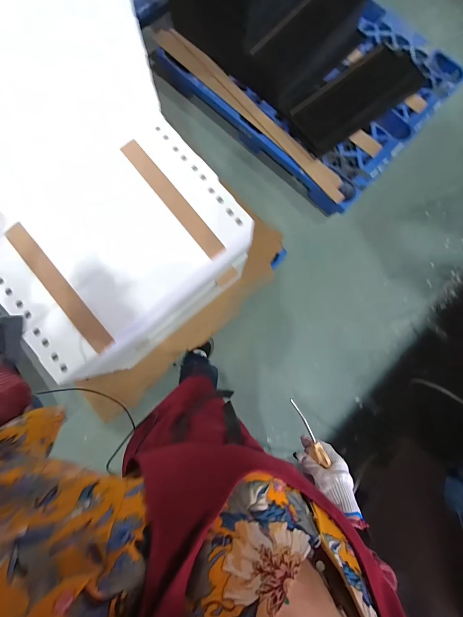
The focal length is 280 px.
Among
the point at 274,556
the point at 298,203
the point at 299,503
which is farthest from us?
the point at 298,203

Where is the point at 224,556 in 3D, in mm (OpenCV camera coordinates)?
(-4, 155, 172)

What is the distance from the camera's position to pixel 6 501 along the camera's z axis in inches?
7.98

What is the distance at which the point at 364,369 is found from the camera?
4.101 ft

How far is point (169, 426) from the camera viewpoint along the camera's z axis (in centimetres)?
46.0

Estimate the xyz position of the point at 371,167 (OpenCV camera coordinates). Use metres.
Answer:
(0.635, -0.639, 1.249)

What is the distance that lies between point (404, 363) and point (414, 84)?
1245 mm

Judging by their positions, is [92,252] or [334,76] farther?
[334,76]

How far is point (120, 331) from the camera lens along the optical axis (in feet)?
2.11

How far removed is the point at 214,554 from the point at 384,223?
1737mm

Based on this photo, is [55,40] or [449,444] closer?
[55,40]

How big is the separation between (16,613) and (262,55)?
1.64m

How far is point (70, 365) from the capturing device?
0.60 m

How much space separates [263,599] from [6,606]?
129 millimetres

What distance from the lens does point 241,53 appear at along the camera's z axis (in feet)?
3.95

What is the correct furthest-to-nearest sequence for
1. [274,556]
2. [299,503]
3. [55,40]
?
[55,40]
[299,503]
[274,556]

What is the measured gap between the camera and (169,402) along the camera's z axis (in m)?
0.56

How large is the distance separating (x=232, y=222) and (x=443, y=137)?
1.44 metres

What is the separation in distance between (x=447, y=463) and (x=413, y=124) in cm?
145.4

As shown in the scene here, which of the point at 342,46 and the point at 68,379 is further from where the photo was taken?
the point at 342,46

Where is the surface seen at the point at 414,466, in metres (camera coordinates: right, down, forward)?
(0.722, 0.624, 1.087)

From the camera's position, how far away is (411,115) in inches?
49.93

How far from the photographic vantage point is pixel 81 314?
620 mm
